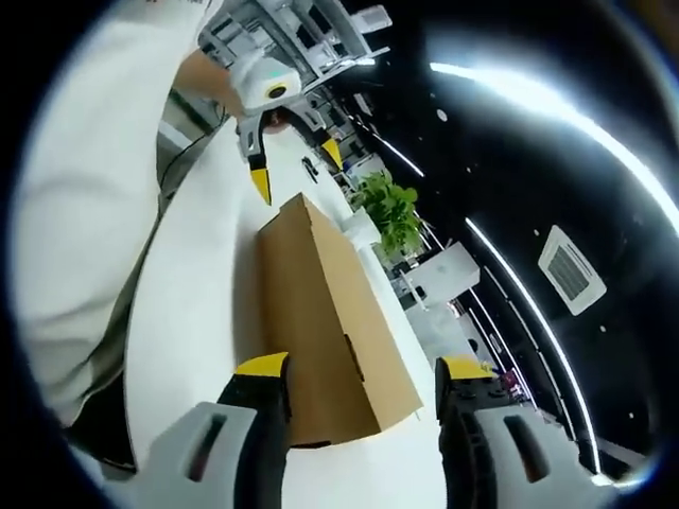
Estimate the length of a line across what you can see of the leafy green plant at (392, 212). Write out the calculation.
Real size ≈ 38.1 cm
Edges: (368, 174), (417, 251)
Size in pixels = √((417 − 368)² + (251 − 174)²) = 91 px
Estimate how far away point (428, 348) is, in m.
1.113
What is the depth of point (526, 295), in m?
3.005
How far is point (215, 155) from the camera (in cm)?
30.2
